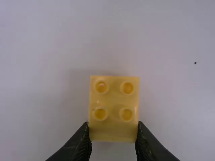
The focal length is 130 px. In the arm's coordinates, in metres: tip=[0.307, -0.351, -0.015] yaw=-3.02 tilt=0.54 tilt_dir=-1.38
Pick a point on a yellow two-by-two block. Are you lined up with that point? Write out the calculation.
Yellow two-by-two block: pixel (113, 109)
Where the gripper would land: (110, 129)
Offset right in the image ≈ 0.002 m
Offset up in the image ≈ 0.016 m
Image right, in the arm's axes = (cos(yaw), sin(yaw)) = (cos(-3.02), sin(-3.02)) = (-0.993, -0.121)
Image up, in the arm's axes = (-sin(yaw), cos(yaw)) = (0.121, -0.993)
Move = offset right × image right + offset up × image up = 0.002 × (-0.993, -0.121) + 0.016 × (0.121, -0.993) = (0.000, -0.016) m
New position = tip + move = (0.307, -0.351) + (0.000, -0.016) = (0.307, -0.367) m
Length of the move = √(0.000² + (-0.016)²) = 0.016 m
Lined up (within 0.02 m)? 0.016 < 0.02, so yes
